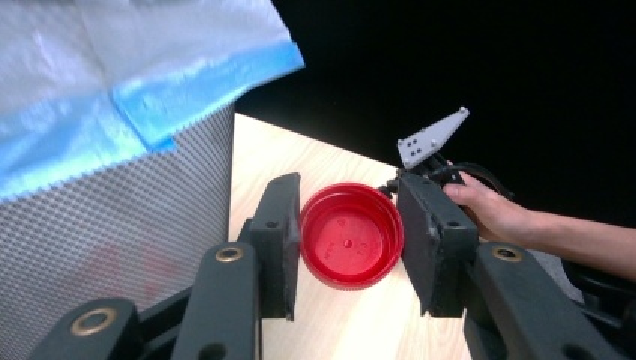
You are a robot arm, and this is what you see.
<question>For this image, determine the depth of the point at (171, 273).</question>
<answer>21.2 centimetres</answer>
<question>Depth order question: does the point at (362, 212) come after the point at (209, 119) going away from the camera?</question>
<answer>no</answer>
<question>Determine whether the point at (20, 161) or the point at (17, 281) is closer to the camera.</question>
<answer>the point at (20, 161)</answer>
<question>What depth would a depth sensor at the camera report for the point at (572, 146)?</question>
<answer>104.7 centimetres</answer>
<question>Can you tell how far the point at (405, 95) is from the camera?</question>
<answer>122.4 centimetres</answer>
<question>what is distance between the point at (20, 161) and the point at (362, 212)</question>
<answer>10.1 centimetres</answer>
